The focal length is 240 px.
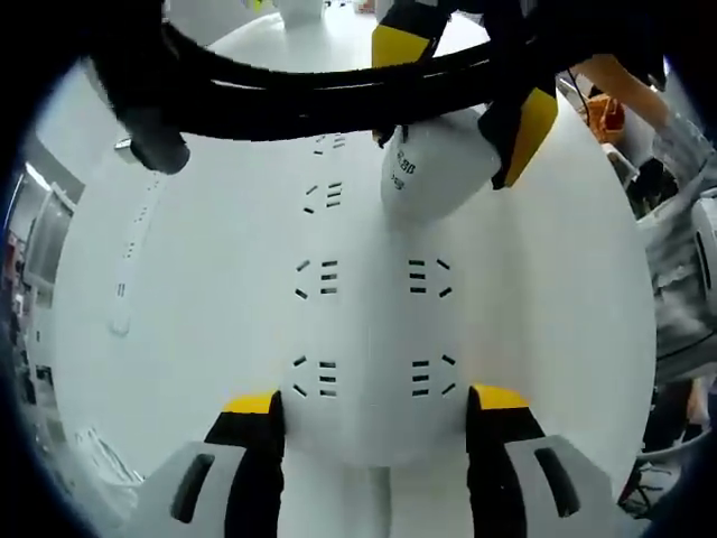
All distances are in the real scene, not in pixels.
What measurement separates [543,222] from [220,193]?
0.270 meters

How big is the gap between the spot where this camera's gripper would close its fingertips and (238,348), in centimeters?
8.2

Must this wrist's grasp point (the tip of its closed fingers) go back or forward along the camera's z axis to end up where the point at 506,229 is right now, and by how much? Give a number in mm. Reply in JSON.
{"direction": "forward", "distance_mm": 24}

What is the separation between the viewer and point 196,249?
15.0 centimetres

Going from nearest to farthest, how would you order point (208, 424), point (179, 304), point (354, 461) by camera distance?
point (354, 461), point (208, 424), point (179, 304)

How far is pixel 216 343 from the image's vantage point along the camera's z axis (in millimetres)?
132

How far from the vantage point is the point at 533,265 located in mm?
141

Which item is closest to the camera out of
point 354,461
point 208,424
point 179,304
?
point 354,461

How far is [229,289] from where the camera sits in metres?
0.141

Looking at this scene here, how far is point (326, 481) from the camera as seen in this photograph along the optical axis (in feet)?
0.353

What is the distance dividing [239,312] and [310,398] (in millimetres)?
85

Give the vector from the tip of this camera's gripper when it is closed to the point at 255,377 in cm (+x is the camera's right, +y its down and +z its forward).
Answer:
(-6.7, 0.8, 0.2)

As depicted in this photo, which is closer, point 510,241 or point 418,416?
point 418,416

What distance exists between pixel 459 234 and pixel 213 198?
198mm

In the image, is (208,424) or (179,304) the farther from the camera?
(179,304)

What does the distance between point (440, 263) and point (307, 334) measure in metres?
0.062

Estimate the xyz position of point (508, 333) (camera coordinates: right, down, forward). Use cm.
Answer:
(8.8, 3.2, 12.9)

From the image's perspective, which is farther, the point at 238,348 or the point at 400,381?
the point at 238,348

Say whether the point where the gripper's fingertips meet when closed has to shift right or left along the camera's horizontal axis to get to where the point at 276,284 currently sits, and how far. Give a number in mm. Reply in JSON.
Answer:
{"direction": "left", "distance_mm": 56}

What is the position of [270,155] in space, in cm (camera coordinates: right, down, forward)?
(-8.4, -10.8, 16.8)

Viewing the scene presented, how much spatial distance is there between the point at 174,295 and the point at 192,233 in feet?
0.174

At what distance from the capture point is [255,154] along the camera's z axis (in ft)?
0.556

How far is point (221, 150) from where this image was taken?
6.79 inches

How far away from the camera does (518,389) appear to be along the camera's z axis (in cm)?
12.0

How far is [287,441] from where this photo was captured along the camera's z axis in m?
0.085

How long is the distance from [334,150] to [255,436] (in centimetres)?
13.5

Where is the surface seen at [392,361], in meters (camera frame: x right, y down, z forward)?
(0.009, 0.029, 0.084)
